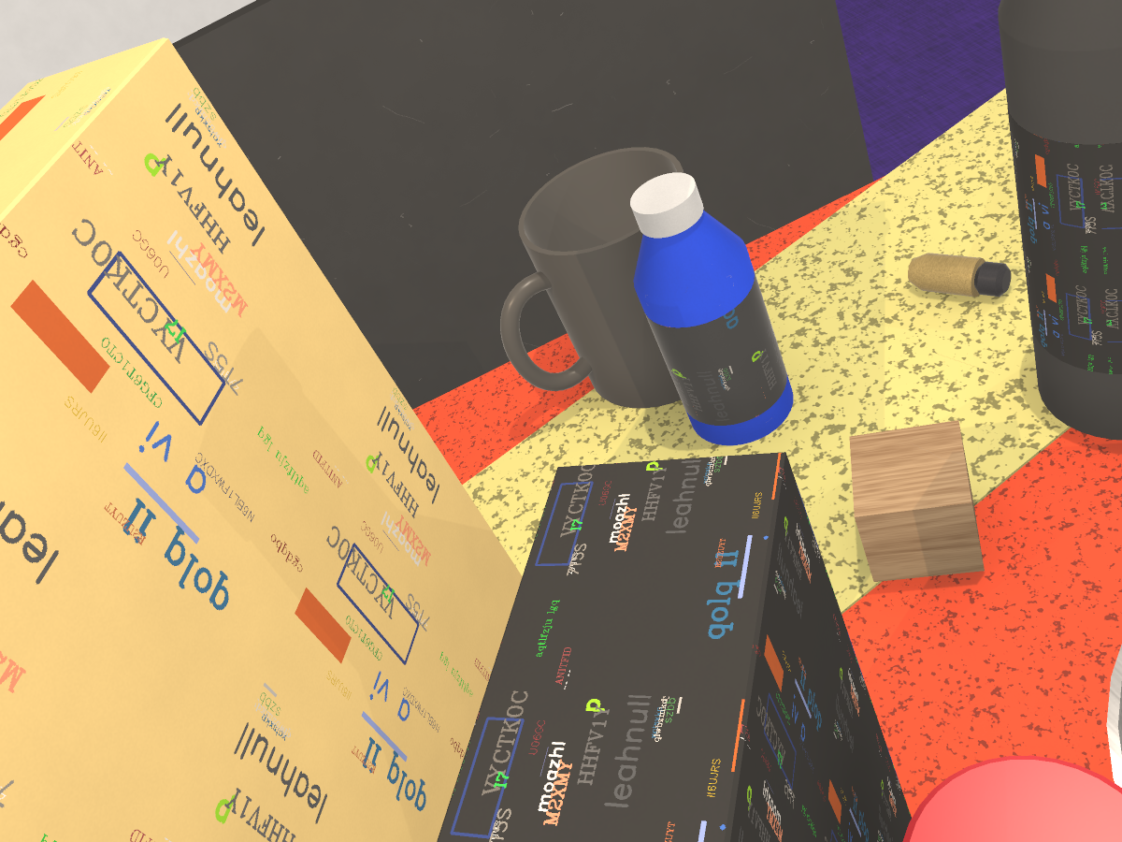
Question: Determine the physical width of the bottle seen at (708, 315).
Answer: 53 millimeters

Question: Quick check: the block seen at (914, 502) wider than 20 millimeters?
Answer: Yes

